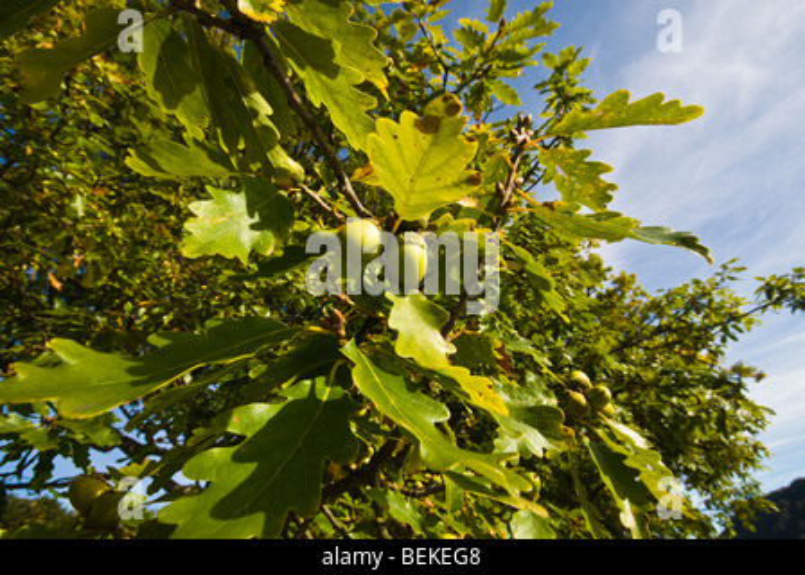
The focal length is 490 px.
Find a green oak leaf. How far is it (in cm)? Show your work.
Position in the image: (266, 466)
Endpoints: (176, 538), (349, 399)
Apparent size = sqrt((349 - 176)**2 + (538 - 399)**2) = 222 px
True size ~ 7.7 cm
Depth = focal length * true size / apparent size = 490 * 7.7 / 222 = 17.0 cm
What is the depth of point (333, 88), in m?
0.22
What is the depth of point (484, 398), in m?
0.18
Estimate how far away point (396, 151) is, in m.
0.19
